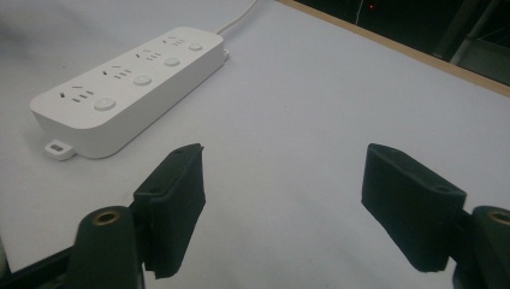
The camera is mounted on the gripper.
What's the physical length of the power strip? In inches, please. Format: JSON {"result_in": 8.1}
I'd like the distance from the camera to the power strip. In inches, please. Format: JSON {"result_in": 7.8}
